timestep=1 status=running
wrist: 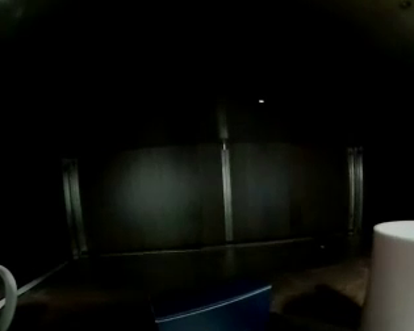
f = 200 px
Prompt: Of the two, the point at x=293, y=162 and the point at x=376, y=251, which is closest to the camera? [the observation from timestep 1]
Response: The point at x=376, y=251.

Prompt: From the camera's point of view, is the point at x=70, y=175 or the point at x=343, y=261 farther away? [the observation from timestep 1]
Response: The point at x=70, y=175.

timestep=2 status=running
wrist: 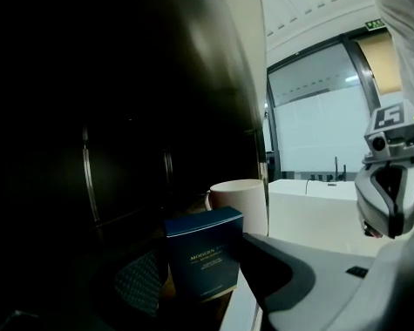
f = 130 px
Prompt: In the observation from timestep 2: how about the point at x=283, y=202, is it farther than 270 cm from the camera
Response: No.

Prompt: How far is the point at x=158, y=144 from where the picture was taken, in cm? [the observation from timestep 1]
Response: 43.3 cm.

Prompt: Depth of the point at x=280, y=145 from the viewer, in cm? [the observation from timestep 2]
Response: 223.4 cm.

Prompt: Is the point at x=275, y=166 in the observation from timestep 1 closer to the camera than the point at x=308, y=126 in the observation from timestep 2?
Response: Yes.

